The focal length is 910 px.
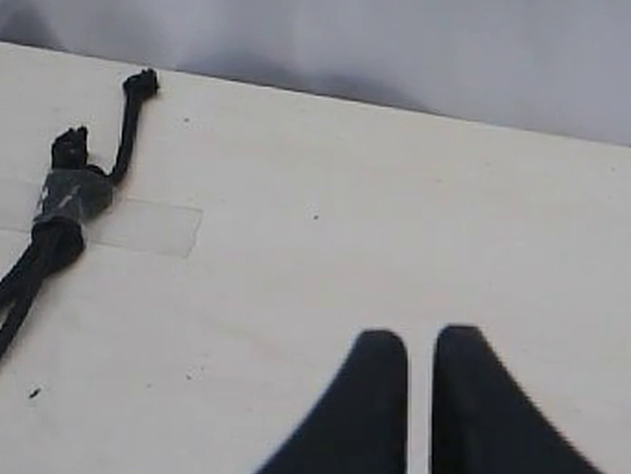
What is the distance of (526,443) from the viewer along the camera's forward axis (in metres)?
0.085

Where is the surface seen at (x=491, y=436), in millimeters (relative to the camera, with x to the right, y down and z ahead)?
(17, 19, 87)

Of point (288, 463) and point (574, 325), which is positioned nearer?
point (288, 463)

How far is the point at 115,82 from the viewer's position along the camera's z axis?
1.741 feet

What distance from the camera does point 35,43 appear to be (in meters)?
0.563

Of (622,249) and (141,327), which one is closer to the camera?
(141,327)

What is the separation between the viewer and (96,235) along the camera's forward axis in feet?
1.485

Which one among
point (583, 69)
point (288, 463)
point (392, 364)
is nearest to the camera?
point (288, 463)

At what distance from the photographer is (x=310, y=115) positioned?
513mm

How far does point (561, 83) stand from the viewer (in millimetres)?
483

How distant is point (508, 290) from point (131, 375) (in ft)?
0.574

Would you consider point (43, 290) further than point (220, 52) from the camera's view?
No

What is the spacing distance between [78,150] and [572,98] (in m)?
0.263

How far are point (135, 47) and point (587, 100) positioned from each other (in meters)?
0.264

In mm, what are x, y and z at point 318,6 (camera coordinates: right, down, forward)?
(1, -126, 491)

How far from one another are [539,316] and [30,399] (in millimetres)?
224

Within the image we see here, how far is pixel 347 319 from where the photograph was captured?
16.49 inches

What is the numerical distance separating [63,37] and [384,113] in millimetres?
199

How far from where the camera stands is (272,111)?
20.27 inches

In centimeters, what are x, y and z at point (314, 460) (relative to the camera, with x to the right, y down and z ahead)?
(0.0, 2.0, 8.3)

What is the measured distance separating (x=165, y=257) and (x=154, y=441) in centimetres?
9.7

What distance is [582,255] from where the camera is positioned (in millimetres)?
444

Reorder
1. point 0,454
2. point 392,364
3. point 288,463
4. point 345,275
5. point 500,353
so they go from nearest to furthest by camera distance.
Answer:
point 288,463 → point 392,364 → point 0,454 → point 500,353 → point 345,275
